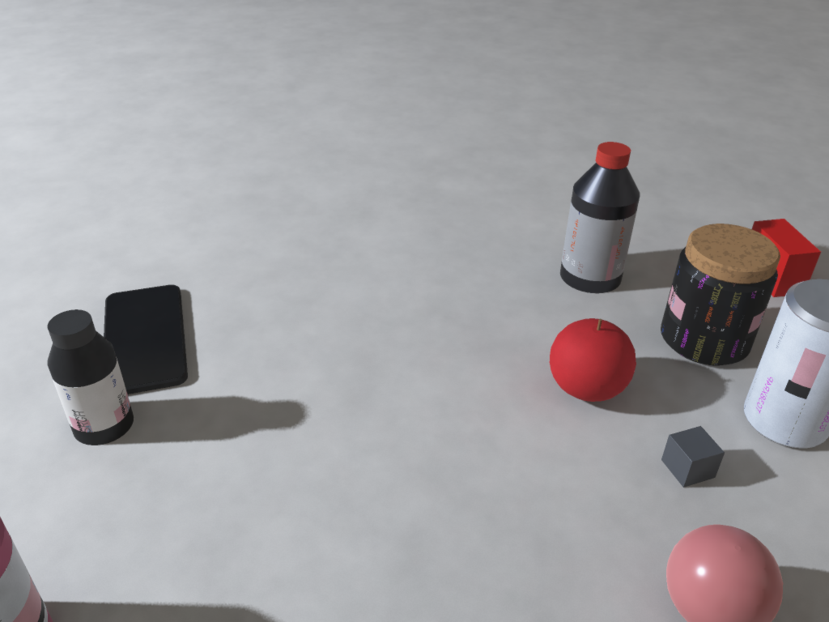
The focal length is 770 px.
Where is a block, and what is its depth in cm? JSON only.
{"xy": [692, 456], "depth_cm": 55.9}
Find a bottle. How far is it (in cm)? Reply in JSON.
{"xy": [87, 379], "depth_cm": 55.8}
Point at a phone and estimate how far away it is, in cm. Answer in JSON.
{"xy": [147, 337], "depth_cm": 68.9}
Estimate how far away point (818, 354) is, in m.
0.546
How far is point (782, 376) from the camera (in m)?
0.574
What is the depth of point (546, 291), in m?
0.766
